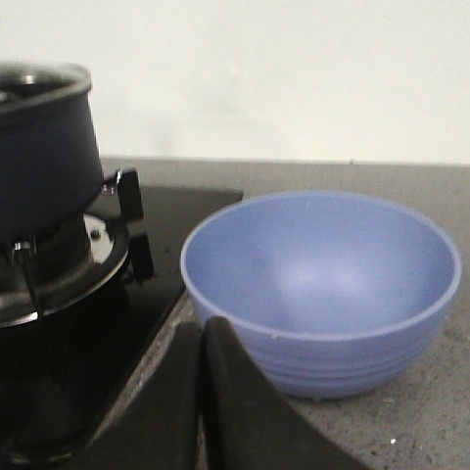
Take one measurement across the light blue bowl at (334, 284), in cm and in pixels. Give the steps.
Real size ≈ 14.6 cm
Edges: (238, 204), (417, 357)
Size in pixels = √((417 − 238)² + (357 − 204)²) = 235 px
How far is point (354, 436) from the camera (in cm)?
24.7
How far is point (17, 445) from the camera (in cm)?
25.5
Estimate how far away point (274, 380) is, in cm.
24.7
